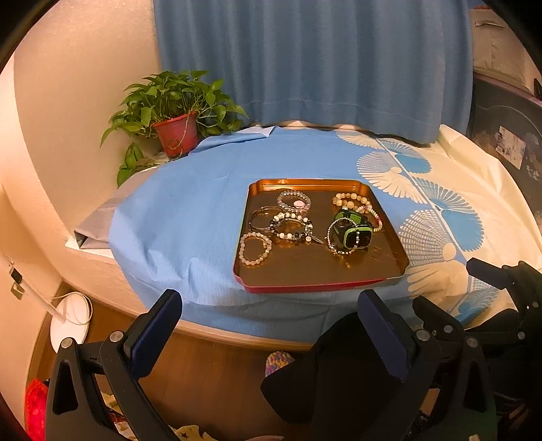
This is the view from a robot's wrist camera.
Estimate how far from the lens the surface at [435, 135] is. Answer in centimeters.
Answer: 56.7 cm
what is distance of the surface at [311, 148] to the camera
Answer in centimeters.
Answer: 58.3 cm
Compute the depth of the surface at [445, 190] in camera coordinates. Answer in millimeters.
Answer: 404 mm
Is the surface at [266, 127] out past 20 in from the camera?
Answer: yes
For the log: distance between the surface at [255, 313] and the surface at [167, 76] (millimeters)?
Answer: 698 mm
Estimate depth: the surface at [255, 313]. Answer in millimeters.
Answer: 292 mm
